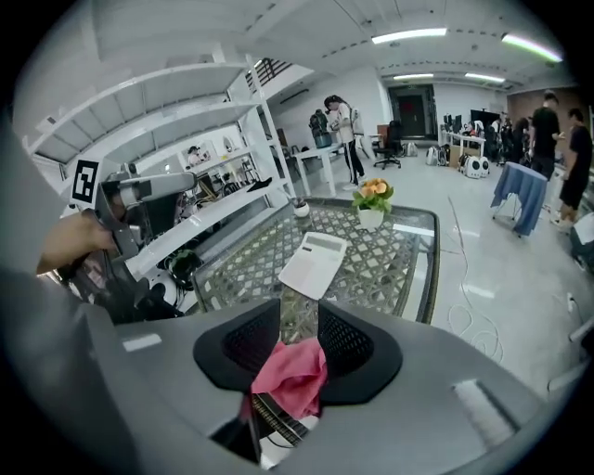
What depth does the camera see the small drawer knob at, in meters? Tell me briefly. I'd need a view that shows the small drawer knob, and this one doesn't.
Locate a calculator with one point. (314,262)
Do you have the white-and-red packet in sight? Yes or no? No
